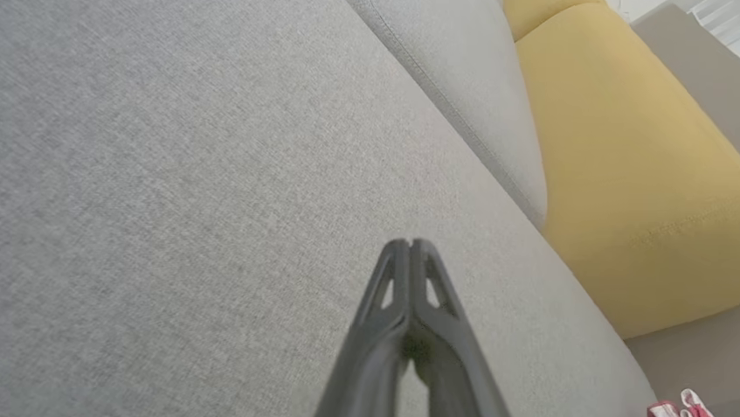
Measured from the camera, pixel 308,13 sits behind pixel 416,289 by 24.9cm.
From where the picture was taken, pixel 655,187 is about 73.2cm away.
Relative to the camera, pixel 698,177 sits at a depth of 69.4cm.
Pixel 694,292 is at a depth of 73.8cm.
